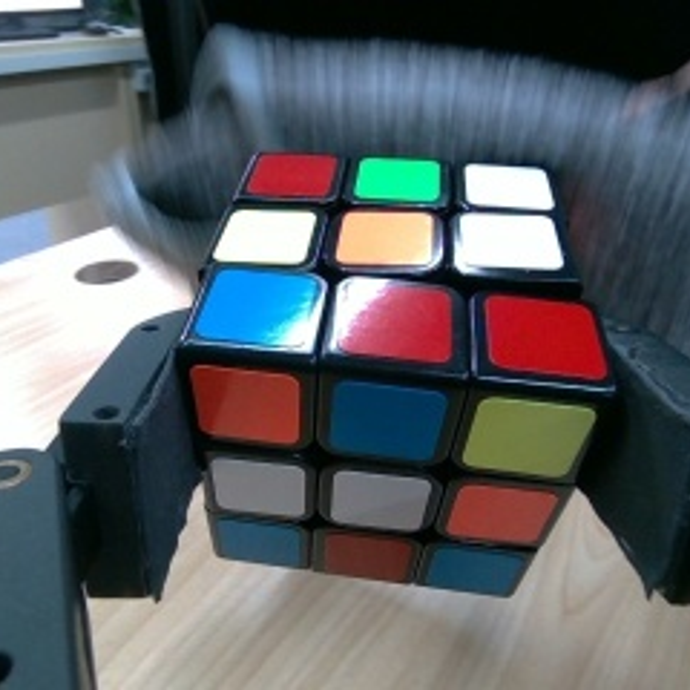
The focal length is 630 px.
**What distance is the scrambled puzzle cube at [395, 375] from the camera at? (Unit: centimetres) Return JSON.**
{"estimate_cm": 8.4}

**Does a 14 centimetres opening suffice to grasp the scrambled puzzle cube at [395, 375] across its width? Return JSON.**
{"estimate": true}

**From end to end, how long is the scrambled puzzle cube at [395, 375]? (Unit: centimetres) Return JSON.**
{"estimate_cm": 8.5}

